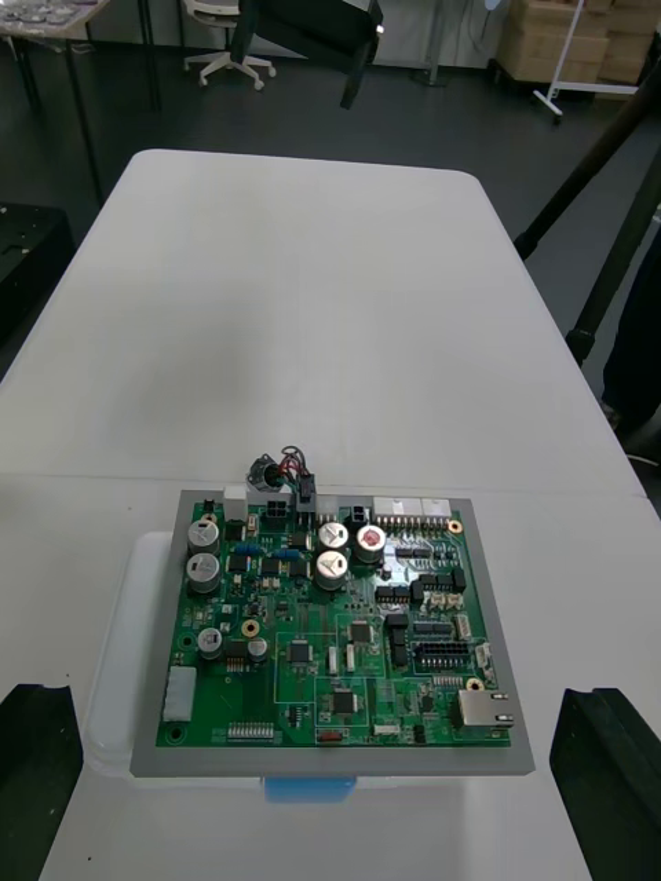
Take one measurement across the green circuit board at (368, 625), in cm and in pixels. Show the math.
Actual size ~ 16.9 cm
Edges: (175, 625), (484, 625)
Size in pixels = 484 - 175 = 309 px
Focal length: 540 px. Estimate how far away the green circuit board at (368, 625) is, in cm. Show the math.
Depth = focal length * actual size / size in pixels = 540 * 16.9 / 309 = 29.5 cm
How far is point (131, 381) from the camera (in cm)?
62.8
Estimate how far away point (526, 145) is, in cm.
352.4
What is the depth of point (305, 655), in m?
0.283
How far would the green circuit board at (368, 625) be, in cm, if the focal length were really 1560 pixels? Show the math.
Depth = focal length * actual size / size in pixels = 1560 * 16.9 / 309 = 85.3 cm
